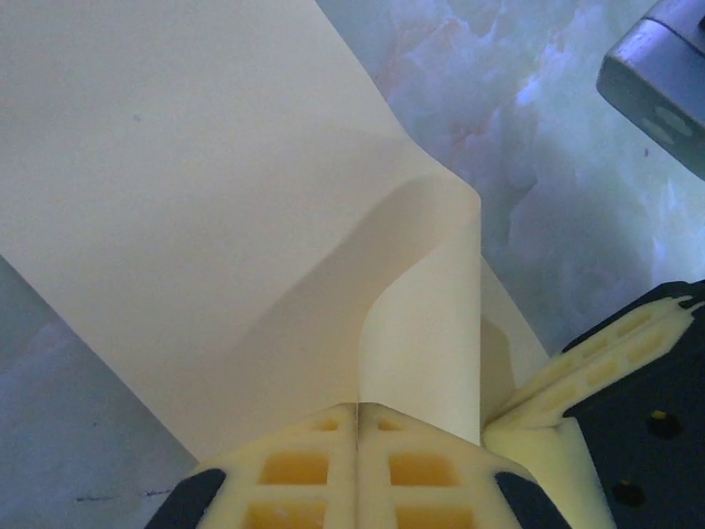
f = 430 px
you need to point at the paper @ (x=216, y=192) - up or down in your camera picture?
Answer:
Direction: up.
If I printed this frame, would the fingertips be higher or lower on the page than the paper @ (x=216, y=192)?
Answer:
In the frame, the fingertips appear lower than the paper @ (x=216, y=192).
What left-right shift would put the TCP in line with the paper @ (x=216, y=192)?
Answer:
From here, 35 millimetres left.
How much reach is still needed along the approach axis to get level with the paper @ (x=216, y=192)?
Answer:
It's 30 millimetres.
